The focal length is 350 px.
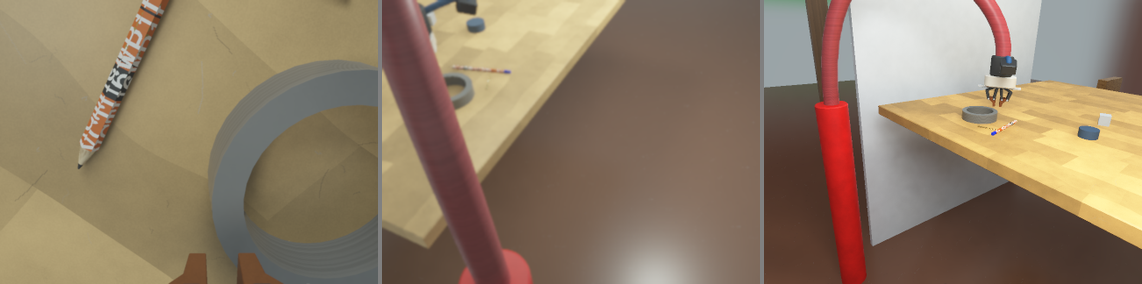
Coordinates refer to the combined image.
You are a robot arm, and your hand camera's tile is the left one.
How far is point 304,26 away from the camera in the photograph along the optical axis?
0.137m

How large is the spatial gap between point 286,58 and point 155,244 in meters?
0.104

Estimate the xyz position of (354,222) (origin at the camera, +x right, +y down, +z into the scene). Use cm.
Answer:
(7.9, 3.8, 16.9)

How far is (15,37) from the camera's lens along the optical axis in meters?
0.136

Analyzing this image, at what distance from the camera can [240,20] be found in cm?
13.5

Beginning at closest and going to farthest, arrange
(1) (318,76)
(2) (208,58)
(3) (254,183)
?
(1) (318,76), (2) (208,58), (3) (254,183)

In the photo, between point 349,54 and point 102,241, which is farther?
point 102,241

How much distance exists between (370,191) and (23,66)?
0.160 meters

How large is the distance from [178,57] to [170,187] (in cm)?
5.8

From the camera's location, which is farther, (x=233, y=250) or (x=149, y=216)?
(x=149, y=216)

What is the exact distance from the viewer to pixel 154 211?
0.541ft

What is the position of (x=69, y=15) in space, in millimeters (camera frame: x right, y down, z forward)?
(-45, -48, 133)

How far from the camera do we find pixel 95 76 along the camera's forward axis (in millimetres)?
142

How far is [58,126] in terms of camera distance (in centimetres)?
14.9

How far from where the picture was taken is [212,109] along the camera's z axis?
148mm

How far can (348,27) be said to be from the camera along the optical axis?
5.39 inches

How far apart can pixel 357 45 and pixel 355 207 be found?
0.075 metres
